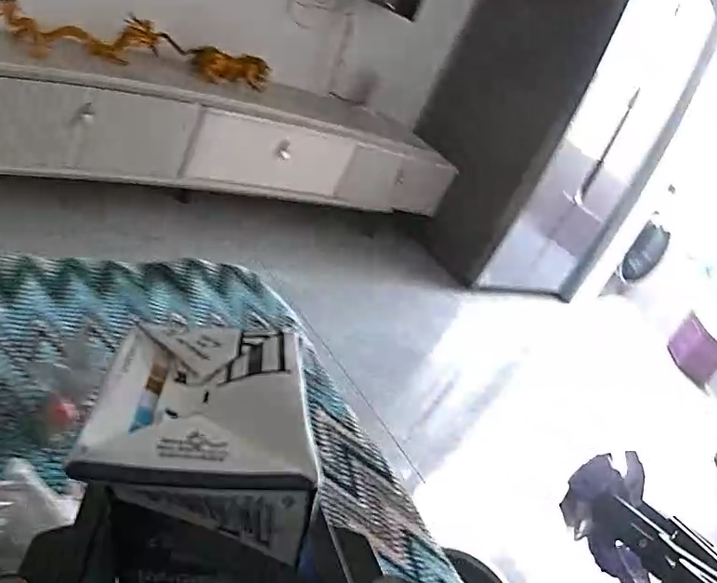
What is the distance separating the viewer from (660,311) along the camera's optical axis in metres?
3.821

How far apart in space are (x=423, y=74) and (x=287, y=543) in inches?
95.82

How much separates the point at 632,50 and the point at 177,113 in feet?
5.830

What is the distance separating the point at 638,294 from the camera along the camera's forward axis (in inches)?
155.66

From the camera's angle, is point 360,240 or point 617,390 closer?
point 360,240

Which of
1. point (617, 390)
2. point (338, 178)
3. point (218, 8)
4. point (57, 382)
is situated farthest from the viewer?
point (617, 390)

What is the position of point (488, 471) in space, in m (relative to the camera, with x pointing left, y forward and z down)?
(-0.360, 1.422, 0.455)

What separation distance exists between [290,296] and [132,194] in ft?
1.912

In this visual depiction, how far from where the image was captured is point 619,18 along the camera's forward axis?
5.928ft

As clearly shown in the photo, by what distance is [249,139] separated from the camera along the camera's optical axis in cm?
163.6

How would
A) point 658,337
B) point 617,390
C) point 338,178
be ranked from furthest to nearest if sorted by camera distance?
point 658,337
point 617,390
point 338,178

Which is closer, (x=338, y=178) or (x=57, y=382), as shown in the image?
(x=57, y=382)

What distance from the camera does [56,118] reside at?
3.971 feet

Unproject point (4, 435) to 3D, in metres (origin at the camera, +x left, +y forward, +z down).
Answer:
(0.232, 0.316, 0.096)

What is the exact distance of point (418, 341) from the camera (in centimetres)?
178.1

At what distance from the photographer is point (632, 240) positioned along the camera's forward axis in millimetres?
3037

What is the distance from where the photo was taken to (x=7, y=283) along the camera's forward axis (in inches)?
16.75

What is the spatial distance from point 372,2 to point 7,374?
74.29 inches

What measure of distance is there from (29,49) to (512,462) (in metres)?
1.674

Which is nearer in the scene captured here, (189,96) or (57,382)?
(57,382)

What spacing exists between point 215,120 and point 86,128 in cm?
37.2

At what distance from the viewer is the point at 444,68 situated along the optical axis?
2359mm

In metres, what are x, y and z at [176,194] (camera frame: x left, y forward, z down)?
(0.580, 1.774, -0.321)
